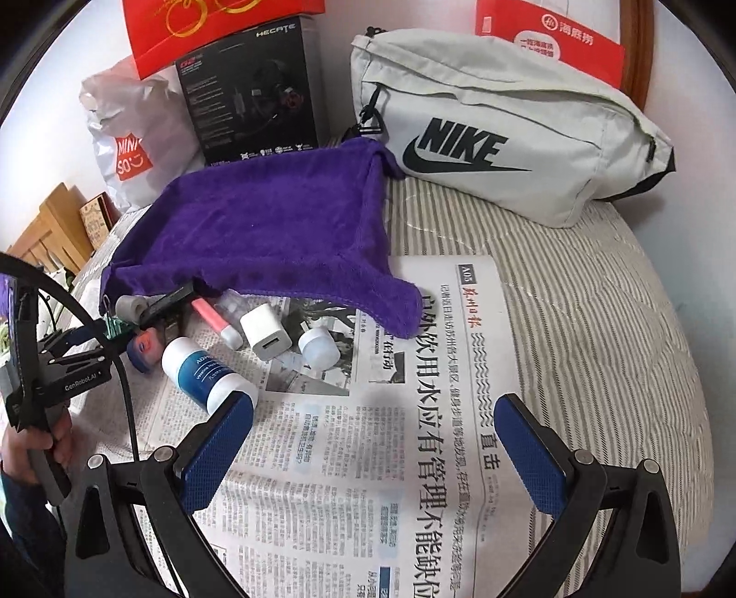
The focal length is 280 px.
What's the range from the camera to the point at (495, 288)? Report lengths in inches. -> 8.2 in
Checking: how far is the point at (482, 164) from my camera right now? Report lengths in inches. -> 9.8 in
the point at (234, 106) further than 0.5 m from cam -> No
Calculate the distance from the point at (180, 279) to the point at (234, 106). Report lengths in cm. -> 29.4 cm
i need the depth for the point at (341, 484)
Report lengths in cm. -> 14.2 cm
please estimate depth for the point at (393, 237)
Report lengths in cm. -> 26.1 cm
